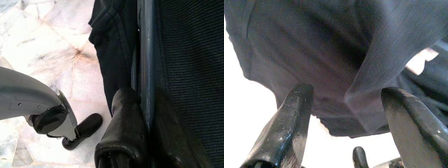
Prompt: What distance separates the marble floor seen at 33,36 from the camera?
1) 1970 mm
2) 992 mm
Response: 2) 992 mm

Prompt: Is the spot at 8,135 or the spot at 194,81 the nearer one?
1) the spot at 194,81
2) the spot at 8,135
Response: 1) the spot at 194,81

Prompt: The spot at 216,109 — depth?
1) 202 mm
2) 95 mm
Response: 2) 95 mm

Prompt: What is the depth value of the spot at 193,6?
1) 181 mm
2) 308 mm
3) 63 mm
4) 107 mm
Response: 4) 107 mm

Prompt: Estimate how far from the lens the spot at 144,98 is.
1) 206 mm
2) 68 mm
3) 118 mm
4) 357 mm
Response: 2) 68 mm

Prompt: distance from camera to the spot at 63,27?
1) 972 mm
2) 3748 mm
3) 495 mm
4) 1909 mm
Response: 1) 972 mm

